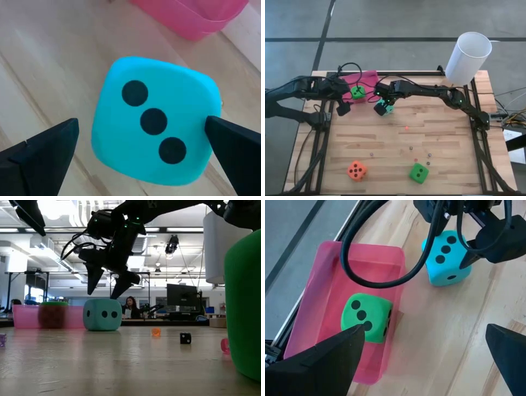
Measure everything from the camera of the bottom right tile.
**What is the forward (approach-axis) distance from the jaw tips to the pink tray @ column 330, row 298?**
Around 28.7 centimetres

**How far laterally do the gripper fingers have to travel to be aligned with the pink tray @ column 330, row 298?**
19.7 centimetres to the left

